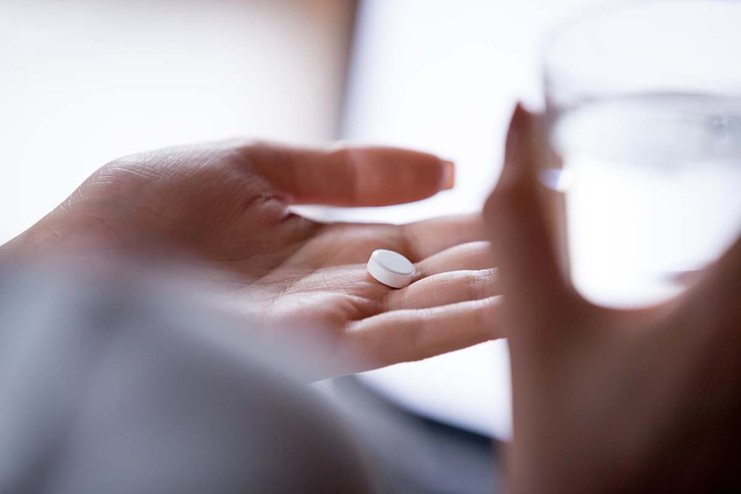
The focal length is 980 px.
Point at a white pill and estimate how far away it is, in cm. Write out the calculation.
Pixel: (390, 268)
Edge pixels: (370, 258), (411, 278)
Span in pixels = √((411 - 370)² + (278 - 258)²) = 46 px
Physical span ≈ 1.2 cm
Depth = focal length × physical span / span in pixels = 980 × 1.2 / 46 = 25.6 cm
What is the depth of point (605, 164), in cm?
19.9
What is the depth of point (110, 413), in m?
0.244
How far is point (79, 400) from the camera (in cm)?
24.4
